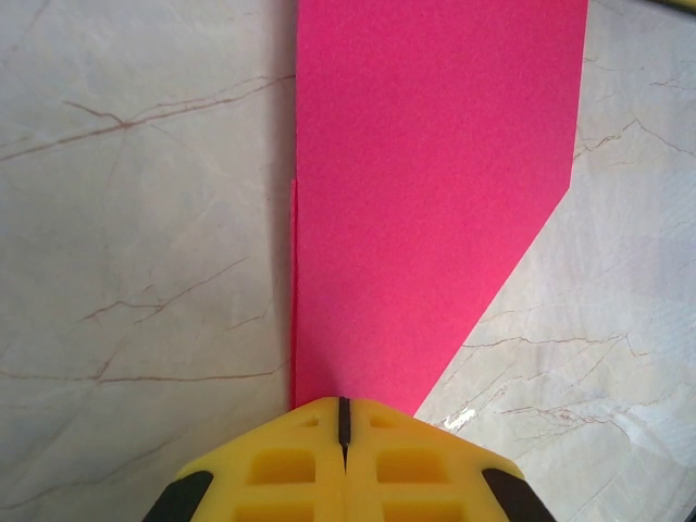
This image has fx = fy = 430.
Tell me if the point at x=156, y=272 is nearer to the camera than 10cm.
yep
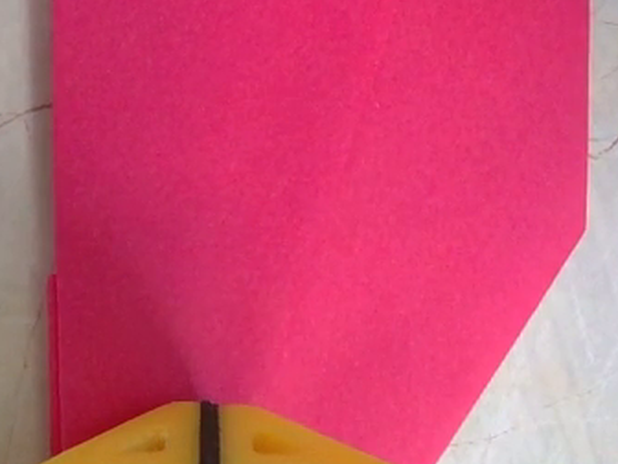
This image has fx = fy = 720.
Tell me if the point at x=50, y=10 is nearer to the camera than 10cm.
yep
